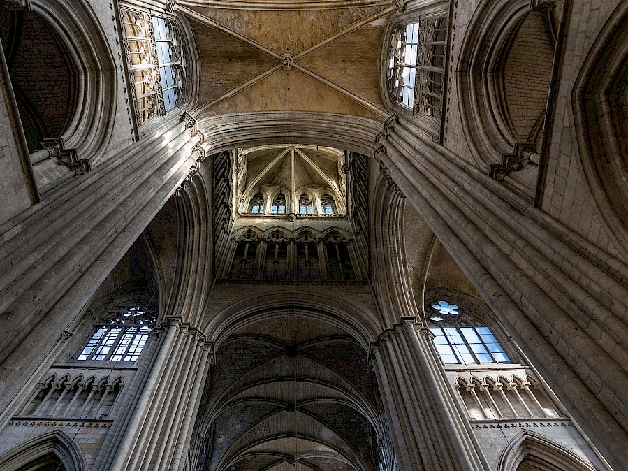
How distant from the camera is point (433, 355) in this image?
1262 centimetres

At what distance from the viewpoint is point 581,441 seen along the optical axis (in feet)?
34.4

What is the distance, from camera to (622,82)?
5027 mm

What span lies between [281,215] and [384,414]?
10073 mm

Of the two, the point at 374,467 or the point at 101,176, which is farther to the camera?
the point at 374,467

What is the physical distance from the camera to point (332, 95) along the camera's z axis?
50.7ft

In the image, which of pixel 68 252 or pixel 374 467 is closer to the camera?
pixel 68 252

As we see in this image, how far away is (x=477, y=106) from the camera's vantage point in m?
8.64

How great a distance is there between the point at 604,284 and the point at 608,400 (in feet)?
3.53

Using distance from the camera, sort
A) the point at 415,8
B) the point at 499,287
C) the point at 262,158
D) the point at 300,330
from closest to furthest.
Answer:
the point at 499,287 < the point at 415,8 < the point at 300,330 < the point at 262,158

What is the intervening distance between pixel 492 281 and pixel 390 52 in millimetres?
11054

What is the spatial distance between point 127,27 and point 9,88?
5332 mm

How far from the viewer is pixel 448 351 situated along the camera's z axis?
14.3m

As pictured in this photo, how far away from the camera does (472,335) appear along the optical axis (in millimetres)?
15321

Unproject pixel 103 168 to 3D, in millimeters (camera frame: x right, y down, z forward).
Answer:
(-4006, -1281, 7966)

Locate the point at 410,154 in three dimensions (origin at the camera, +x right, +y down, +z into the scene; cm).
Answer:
(240, -203, 1087)

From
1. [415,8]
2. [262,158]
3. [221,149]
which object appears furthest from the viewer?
[262,158]

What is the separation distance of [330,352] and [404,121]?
9671 mm

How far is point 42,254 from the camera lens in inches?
217

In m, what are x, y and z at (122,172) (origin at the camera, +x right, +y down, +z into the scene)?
(-3.85, -1.27, 8.46)

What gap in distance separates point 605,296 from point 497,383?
8919mm

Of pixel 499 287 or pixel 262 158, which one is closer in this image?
pixel 499 287

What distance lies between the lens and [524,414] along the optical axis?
1127 centimetres
